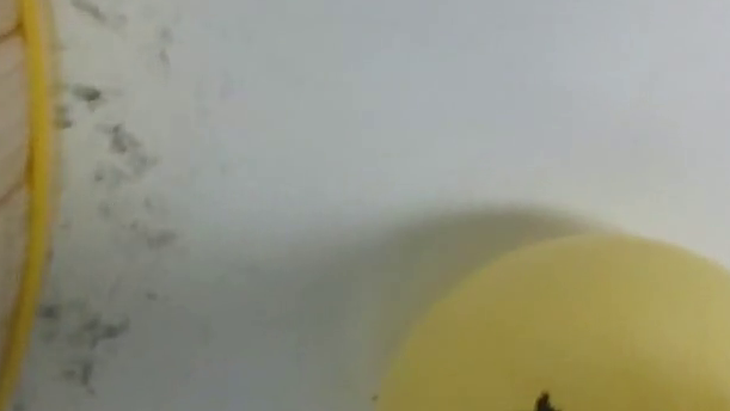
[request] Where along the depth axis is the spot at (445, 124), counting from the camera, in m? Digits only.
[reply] 0.150
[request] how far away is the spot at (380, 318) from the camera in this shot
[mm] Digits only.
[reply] 157
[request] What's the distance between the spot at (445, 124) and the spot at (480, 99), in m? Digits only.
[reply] 0.006
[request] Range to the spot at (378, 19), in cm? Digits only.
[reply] 14.6
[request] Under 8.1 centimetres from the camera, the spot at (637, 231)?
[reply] no
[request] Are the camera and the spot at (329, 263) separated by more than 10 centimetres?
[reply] yes
